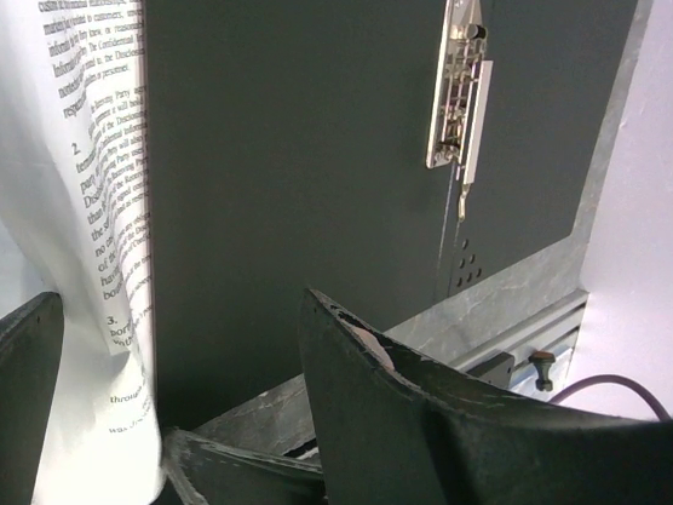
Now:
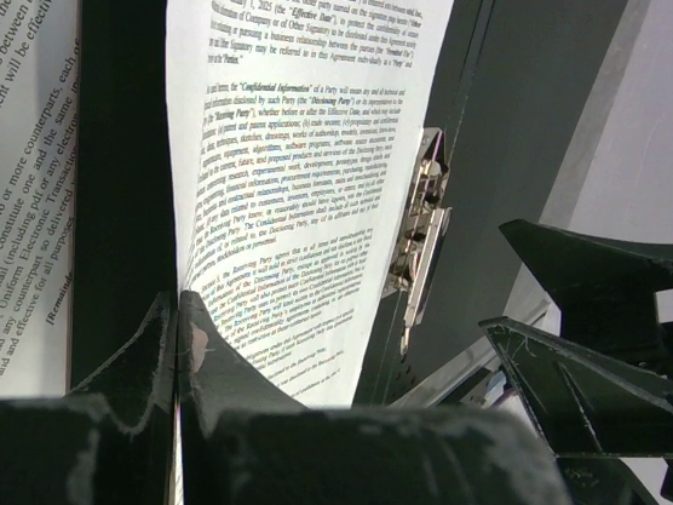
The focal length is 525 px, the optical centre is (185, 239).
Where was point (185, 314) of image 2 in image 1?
on the gripper
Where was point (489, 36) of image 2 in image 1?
out of view
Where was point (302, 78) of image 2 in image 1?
out of view
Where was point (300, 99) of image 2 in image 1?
out of view
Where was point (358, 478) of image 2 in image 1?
on the gripper
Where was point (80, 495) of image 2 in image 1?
on the gripper
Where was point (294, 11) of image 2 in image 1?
out of view
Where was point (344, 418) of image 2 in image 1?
on the gripper
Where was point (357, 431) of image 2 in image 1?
on the gripper
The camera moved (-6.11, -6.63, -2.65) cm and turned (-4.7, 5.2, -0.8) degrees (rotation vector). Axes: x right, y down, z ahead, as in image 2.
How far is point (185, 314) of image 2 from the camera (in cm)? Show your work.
Same point in image 1: it moves with the camera, so can't triangulate
Depth ≈ 12.2 cm
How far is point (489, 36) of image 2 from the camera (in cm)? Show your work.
Same point in image 1: out of view, so can't triangulate
Depth ≈ 28.9 cm
